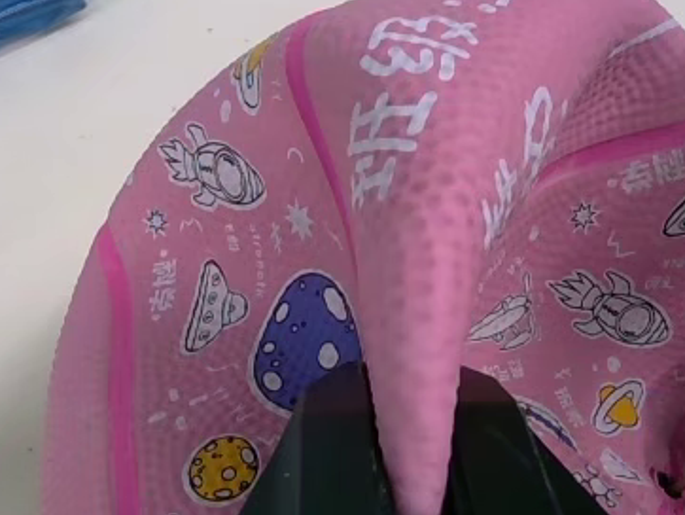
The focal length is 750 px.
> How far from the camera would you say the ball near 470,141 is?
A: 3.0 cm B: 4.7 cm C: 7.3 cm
C
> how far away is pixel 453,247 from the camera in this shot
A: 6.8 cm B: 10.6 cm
A
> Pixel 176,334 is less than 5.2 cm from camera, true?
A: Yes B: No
B
